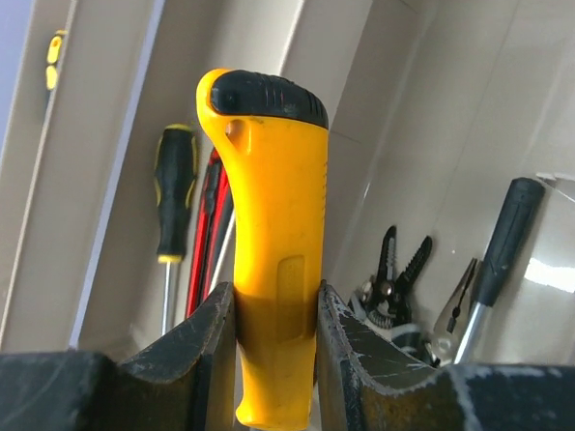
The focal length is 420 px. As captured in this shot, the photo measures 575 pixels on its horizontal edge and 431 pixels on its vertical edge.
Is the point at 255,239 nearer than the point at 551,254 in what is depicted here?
Yes

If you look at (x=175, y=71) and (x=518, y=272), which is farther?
(x=175, y=71)

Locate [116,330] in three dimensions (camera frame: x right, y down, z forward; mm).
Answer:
(-149, 100, 360)

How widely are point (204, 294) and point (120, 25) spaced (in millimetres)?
174

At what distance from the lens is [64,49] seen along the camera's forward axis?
0.798 feet

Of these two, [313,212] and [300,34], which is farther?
[300,34]

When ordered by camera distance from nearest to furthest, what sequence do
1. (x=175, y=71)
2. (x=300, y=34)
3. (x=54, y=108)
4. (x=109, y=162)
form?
1. (x=300, y=34)
2. (x=54, y=108)
3. (x=109, y=162)
4. (x=175, y=71)

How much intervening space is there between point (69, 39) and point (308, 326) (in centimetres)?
22.2

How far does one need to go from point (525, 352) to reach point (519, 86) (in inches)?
6.69

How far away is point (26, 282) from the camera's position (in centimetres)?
26.6

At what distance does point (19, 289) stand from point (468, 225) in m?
0.300

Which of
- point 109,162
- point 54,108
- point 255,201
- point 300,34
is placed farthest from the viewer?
point 109,162

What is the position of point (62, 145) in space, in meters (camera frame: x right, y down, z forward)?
(-0.139, -0.043, 0.257)

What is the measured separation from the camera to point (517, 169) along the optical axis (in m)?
0.271

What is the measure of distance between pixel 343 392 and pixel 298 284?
55mm

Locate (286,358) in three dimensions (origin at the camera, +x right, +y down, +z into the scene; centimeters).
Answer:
(0.0, 4.4, 12.8)

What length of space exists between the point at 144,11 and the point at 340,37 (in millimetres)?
135

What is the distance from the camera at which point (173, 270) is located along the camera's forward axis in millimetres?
315

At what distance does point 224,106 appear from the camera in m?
0.112

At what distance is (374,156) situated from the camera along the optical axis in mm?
353

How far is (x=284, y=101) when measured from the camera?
11.6 cm

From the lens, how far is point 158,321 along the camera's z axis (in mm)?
334

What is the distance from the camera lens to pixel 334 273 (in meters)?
0.371
